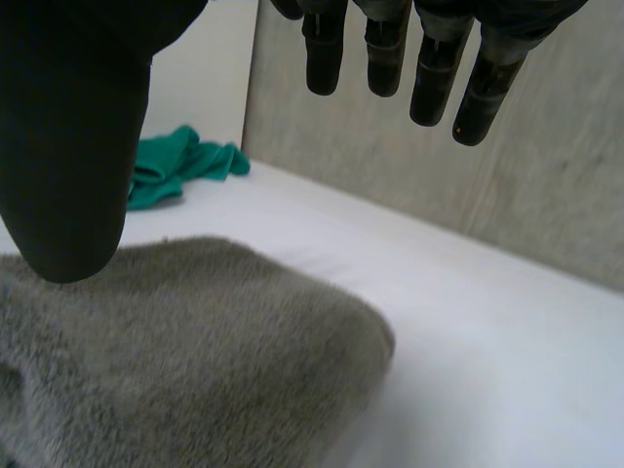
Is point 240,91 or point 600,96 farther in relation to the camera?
point 240,91

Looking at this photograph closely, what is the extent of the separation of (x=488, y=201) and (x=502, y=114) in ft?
0.44

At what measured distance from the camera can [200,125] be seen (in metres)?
0.85

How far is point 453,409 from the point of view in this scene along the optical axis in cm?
26.5

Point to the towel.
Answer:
(185,341)

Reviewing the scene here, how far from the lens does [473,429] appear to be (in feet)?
0.82

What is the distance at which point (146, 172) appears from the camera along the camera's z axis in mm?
514

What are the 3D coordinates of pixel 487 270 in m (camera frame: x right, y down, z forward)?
(0.252, 0.056, 0.540)

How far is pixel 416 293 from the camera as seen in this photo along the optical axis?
43.1 centimetres

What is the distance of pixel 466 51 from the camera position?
0.61 metres

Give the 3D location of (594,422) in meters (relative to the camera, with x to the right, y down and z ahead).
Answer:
(0.211, 0.142, 0.281)

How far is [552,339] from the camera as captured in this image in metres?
0.39

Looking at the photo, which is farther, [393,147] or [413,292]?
[393,147]

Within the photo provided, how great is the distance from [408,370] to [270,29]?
80.1 centimetres

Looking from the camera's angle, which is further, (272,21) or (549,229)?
(272,21)

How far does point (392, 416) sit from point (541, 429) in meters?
0.11

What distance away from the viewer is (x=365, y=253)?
0.51m

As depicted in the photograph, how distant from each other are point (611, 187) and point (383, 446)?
1.654 ft
